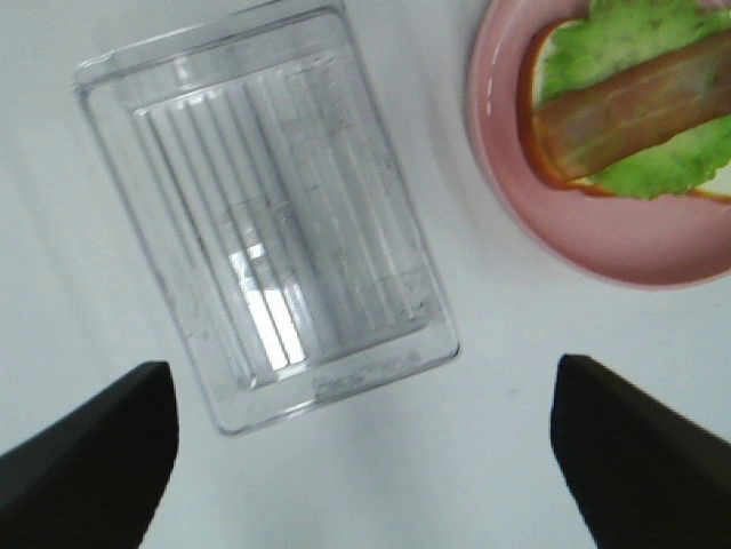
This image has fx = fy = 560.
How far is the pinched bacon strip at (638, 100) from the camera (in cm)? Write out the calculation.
Real size: about 4.3 cm
Edges: (626, 70), (656, 144)
Size in pixels = sqrt((656 - 626)^2 + (144 - 70)^2) = 80 px
Depth = focal length * real size / size in pixels = 560 * 4.3 / 80 = 30.1 cm
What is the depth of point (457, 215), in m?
0.33
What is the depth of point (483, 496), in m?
0.35
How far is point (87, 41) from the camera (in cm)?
30.5
